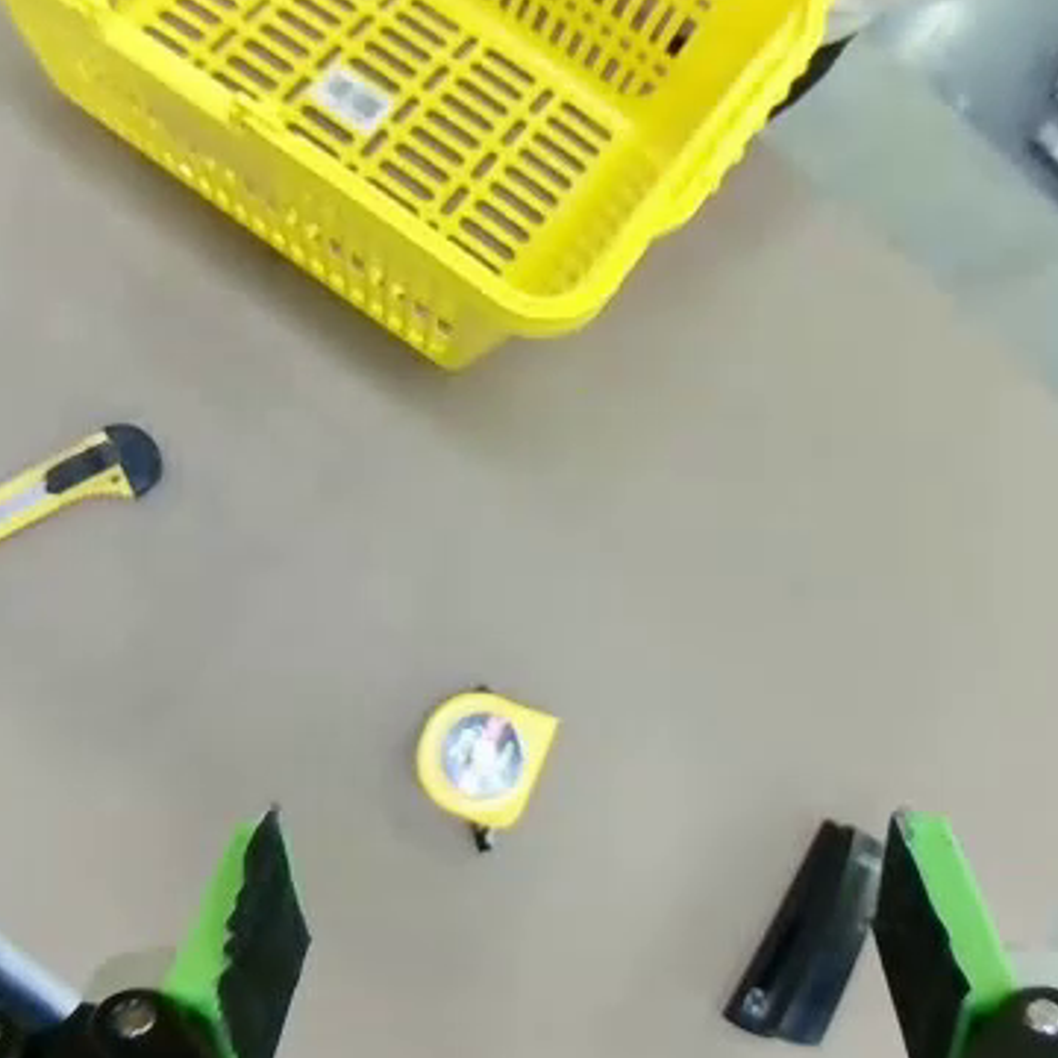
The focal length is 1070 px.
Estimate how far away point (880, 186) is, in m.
1.723
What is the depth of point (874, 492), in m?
0.582
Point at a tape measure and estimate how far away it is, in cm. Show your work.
Pixel: (480, 739)
Edges: (455, 815), (502, 698)
Apparent size = sqrt((502 - 455)^2 + (815 - 698)^2) = 126 px
Physical size ≈ 5.9 cm
Depth = focal length * physical size / apparent size = 1070 * 5.9 / 126 = 50.1 cm
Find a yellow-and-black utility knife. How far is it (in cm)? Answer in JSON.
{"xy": [110, 465], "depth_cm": 47.1}
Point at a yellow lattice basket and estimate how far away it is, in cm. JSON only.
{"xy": [454, 27], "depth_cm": 56.7}
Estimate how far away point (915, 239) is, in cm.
172.0
